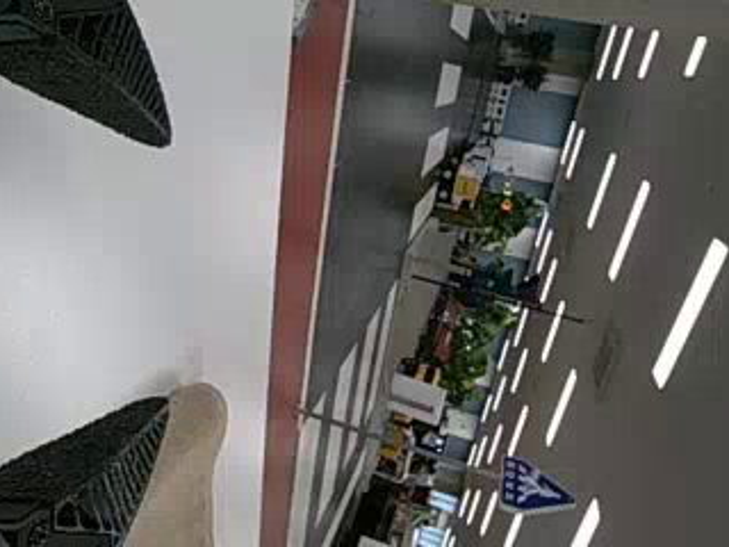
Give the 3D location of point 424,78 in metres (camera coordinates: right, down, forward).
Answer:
(0.619, -2.001, 5.040)

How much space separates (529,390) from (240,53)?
9403 millimetres

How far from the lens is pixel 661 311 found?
433.0cm

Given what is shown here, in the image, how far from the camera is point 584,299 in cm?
697.3

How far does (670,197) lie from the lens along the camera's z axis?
15.836ft

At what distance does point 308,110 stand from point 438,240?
22.535ft

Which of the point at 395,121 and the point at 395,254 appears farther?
the point at 395,254

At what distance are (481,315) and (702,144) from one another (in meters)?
6.661

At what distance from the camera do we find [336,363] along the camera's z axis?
443.8 centimetres

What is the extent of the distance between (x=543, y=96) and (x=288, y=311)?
33.909 feet

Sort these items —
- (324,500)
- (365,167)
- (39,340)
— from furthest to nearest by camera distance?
(324,500)
(365,167)
(39,340)

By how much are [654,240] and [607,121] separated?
450.1 centimetres

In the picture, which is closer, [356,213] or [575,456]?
[356,213]

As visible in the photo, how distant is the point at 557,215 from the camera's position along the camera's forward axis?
1065.0 cm

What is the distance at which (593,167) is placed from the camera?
8.775 m

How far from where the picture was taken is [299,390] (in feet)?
11.833

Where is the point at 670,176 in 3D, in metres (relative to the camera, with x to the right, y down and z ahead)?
(3.127, -0.990, 4.977)

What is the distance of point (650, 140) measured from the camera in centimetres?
596.9

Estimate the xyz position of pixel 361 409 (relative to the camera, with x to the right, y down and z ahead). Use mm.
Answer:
(-42, 1688, 6157)

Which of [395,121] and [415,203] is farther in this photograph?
[415,203]

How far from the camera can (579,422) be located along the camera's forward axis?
5746 mm

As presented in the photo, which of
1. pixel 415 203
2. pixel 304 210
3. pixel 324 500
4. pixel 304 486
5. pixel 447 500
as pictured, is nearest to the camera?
pixel 304 210

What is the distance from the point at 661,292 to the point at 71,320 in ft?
16.533
